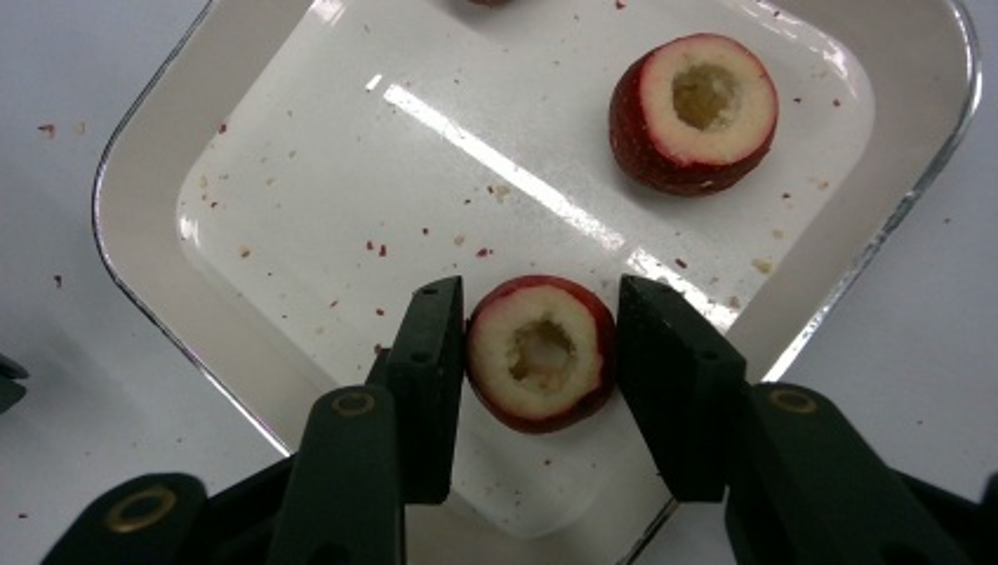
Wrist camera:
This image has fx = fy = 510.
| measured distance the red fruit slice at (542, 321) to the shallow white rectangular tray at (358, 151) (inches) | 2.9 |
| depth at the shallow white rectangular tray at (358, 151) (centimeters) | 12.9 |
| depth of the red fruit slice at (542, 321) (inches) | 3.3 |
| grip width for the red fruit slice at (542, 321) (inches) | 0.9 |
